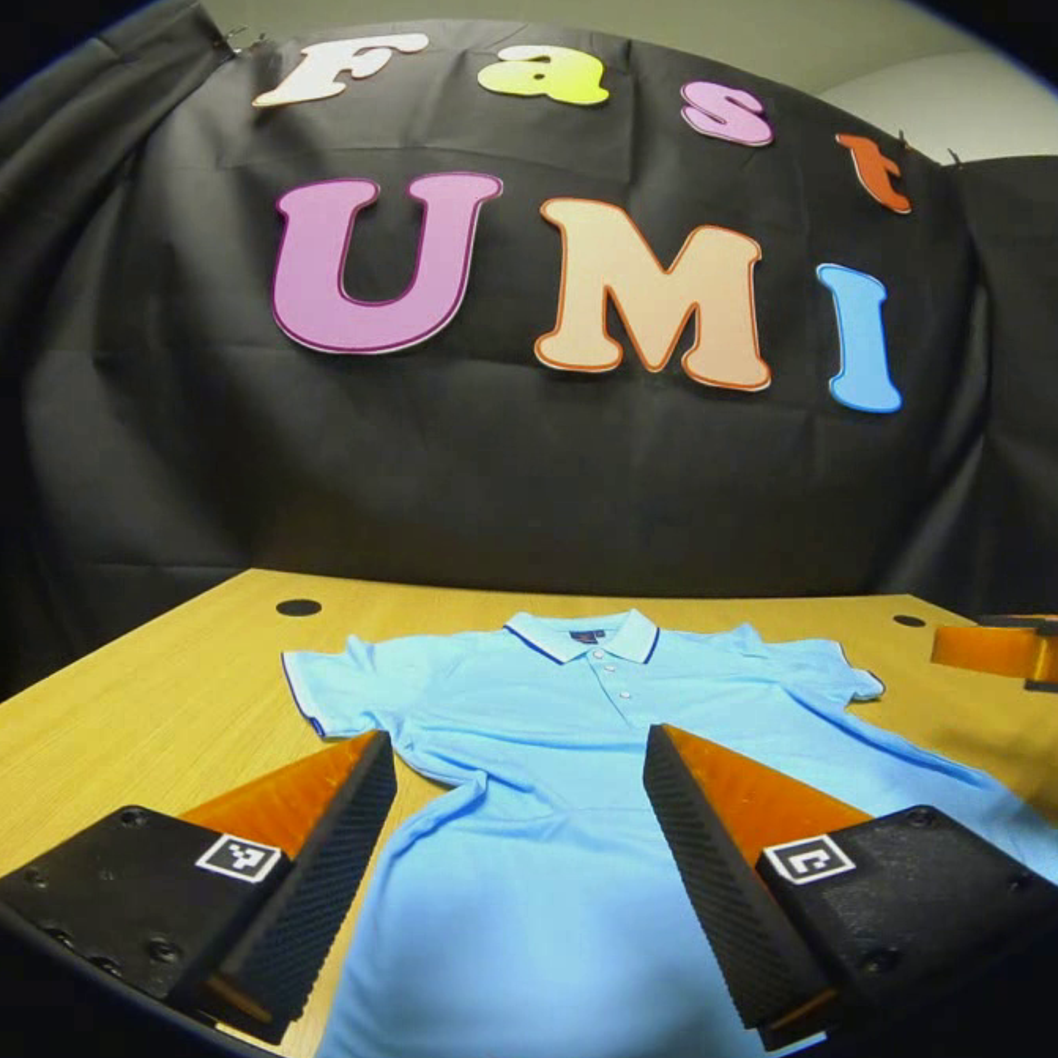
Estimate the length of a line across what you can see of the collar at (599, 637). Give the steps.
Physical size: about 14.6 cm
Endpoints: (519, 637), (658, 637)
Size in the image = 658 - 519 = 139 px
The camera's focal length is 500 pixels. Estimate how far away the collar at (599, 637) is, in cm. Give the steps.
Depth = focal length * physical size / size in the image = 500 * 14.6 / 139 = 52.5 cm
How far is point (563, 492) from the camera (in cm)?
62.5
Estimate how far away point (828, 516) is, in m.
0.638
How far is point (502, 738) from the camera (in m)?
0.303
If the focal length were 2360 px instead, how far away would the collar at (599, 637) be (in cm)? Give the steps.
Depth = focal length * physical size / size in the image = 2360 * 14.6 / 139 = 247.9 cm
